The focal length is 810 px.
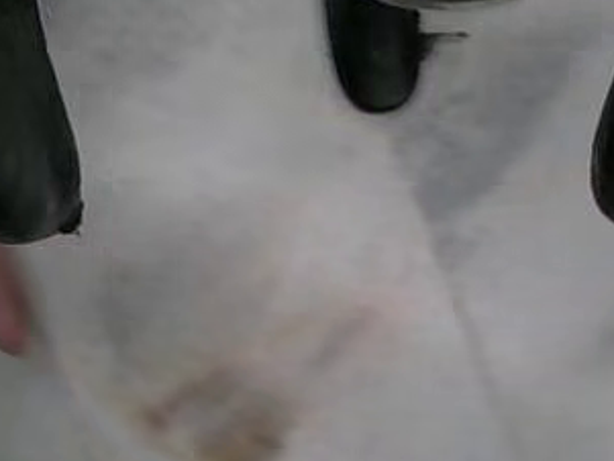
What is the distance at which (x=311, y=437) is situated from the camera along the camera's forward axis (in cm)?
63.3

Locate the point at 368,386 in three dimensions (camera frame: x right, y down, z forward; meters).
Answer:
(0.047, 0.121, 0.630)

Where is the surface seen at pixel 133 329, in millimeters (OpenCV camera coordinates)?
(-133, 76, 630)

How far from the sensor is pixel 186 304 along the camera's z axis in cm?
62.7

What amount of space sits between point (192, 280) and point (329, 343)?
4.50 inches

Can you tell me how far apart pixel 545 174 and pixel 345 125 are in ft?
0.50

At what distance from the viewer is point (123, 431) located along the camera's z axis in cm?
64.0

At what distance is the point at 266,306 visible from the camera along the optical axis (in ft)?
2.05

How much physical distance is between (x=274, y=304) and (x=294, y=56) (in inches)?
7.22

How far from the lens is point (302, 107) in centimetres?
61.2

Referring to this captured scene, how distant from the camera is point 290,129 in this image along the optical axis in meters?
0.61

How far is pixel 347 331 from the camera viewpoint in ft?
2.06

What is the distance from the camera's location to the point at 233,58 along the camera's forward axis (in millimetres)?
607

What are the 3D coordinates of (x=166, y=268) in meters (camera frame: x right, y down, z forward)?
(-0.106, 0.029, 0.624)

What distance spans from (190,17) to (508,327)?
0.33 metres

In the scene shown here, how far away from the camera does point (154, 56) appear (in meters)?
0.61

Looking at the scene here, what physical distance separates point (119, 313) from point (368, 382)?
198 millimetres

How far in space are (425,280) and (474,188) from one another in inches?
3.04
